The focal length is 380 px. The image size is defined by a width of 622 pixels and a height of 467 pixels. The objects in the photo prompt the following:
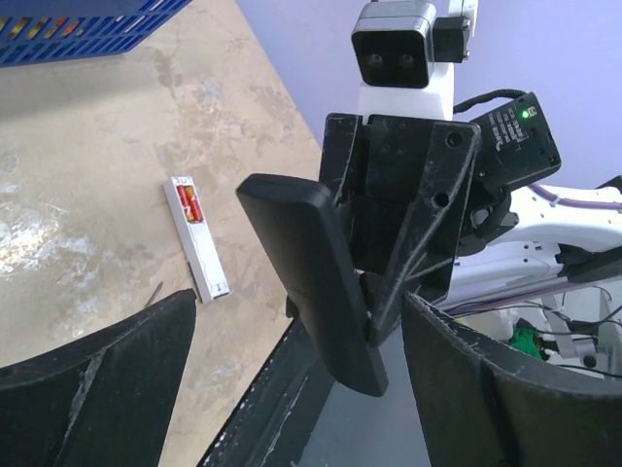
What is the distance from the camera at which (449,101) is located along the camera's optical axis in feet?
0.736

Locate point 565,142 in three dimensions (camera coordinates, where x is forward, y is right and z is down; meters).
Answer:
(0.658, 0.436, -0.165)

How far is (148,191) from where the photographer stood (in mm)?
430

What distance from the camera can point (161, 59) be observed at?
0.515m

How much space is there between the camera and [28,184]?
13.19 inches

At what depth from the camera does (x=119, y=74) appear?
0.450m

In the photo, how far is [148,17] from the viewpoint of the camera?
0.394 meters

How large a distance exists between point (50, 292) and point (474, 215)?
0.371 metres

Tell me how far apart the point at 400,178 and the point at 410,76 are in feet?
0.193

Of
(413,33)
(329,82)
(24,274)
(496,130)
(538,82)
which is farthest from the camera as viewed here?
(329,82)

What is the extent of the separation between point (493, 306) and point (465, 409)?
847 mm

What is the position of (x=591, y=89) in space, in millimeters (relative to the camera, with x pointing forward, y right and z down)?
(611, 447, -239)

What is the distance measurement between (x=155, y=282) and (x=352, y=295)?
30.7 cm

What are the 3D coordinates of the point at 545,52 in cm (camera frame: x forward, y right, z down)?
(60.7, 37.1, -29.9)

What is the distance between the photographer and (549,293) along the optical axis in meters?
0.781

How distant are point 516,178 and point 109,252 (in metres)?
0.369

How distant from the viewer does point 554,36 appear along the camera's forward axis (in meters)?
0.594

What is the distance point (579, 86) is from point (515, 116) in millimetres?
488

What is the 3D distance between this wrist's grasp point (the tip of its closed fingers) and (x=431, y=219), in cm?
8.4

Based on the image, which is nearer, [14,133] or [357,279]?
[357,279]

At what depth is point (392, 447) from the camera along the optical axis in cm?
63.0

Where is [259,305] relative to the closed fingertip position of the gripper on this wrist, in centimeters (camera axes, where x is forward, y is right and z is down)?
(36.4, -6.9, 6.9)

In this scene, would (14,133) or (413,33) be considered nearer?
(413,33)

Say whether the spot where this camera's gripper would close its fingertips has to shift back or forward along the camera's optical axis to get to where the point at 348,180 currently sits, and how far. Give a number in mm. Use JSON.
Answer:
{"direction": "forward", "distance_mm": 78}

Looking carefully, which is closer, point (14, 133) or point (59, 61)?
point (14, 133)

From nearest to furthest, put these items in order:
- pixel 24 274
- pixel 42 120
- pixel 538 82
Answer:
pixel 24 274
pixel 42 120
pixel 538 82

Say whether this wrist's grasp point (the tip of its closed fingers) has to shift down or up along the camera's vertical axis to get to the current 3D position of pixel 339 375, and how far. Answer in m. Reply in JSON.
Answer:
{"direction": "down", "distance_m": 0.053}
